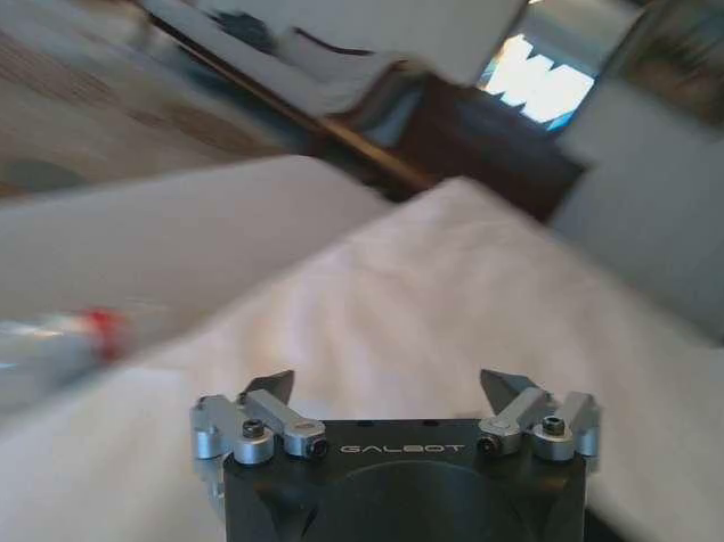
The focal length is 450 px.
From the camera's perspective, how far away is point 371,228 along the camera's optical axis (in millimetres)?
876

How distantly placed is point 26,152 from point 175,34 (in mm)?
1872

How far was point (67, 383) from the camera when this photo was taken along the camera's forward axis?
447mm

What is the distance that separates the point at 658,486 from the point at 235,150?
2406mm

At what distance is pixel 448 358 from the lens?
0.523 metres

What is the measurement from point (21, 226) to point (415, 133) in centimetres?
262.2

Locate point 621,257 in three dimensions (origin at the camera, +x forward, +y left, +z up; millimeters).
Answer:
(3217, -1873, 94)

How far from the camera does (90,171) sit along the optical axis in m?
1.618

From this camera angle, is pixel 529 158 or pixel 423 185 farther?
pixel 529 158

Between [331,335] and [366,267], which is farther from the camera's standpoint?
[366,267]

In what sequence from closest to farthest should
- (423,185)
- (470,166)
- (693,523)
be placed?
(693,523) → (423,185) → (470,166)

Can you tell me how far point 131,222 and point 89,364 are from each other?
14.07 inches

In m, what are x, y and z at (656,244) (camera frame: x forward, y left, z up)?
(3.121, -2.059, 0.187)

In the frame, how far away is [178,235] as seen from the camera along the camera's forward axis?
78.2cm

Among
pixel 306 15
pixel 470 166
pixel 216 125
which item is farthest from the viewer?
pixel 306 15

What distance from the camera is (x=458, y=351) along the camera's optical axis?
54.4cm

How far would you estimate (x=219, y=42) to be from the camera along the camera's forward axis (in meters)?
2.931

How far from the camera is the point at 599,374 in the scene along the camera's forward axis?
0.705 metres

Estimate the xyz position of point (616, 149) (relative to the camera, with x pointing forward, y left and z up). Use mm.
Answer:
(3031, -1721, 822)

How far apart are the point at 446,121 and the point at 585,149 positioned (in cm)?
102.5

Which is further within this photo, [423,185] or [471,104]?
[471,104]

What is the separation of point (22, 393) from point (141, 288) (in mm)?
233

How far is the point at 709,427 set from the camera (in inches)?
29.72
